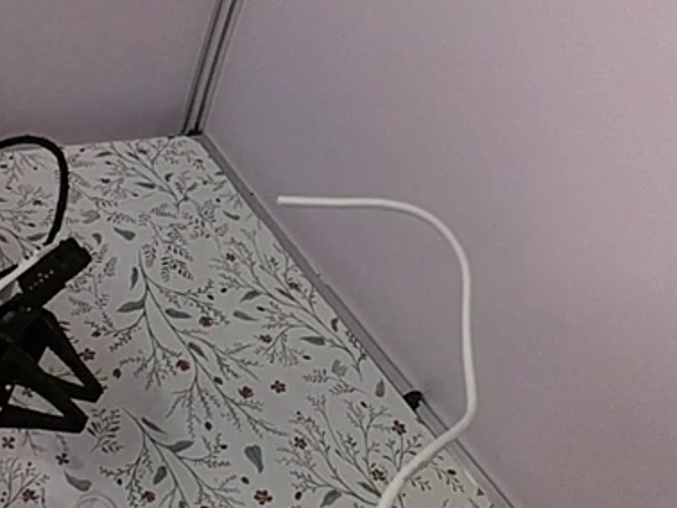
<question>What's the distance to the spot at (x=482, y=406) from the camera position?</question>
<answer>Around 67.7 cm.</answer>
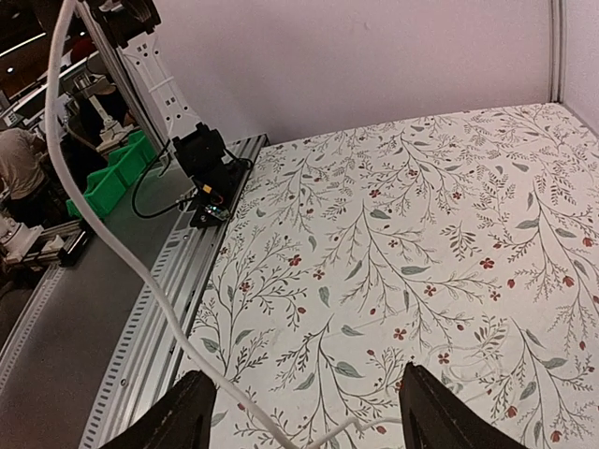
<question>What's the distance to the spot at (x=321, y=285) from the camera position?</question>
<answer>Around 38.8 cm.</answer>
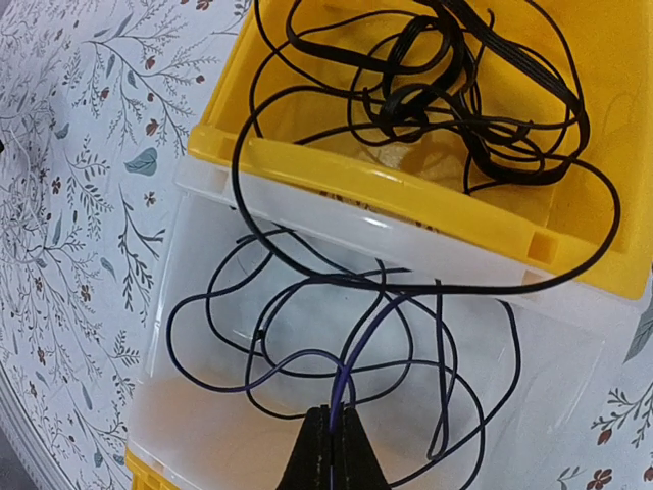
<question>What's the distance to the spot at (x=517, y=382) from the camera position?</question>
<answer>Around 13.7 cm.</answer>
